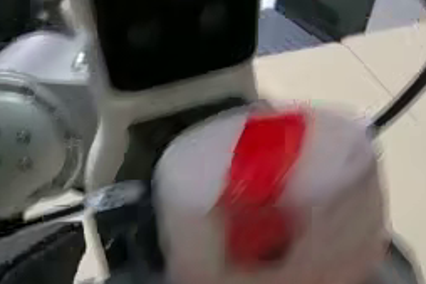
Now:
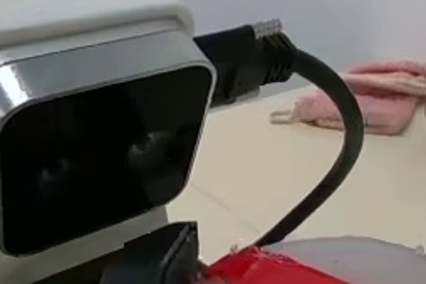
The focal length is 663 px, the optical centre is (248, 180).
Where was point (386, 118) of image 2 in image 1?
out of view
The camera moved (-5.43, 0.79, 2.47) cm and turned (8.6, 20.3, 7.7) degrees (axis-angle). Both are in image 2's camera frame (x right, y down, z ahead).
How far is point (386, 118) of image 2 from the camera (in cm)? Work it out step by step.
Match in image 1: out of view, so can't triangulate
Depth by eye ≈ 79.0 cm
